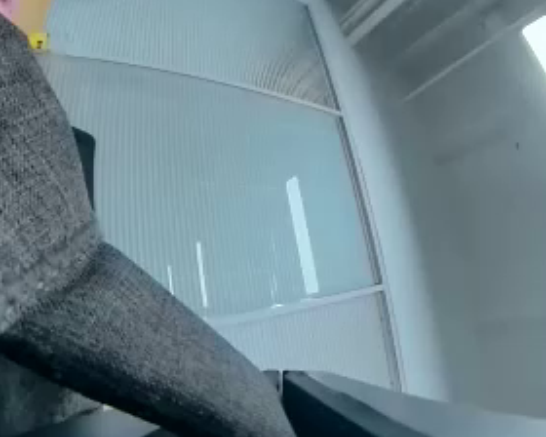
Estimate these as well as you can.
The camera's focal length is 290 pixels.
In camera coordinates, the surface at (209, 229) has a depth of 114.8 cm.
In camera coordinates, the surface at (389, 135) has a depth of 208.3 cm.
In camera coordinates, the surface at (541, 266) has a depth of 160.4 cm.
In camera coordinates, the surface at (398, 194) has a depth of 194.3 cm.
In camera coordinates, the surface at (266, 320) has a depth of 117.2 cm.
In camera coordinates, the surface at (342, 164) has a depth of 170.9 cm.
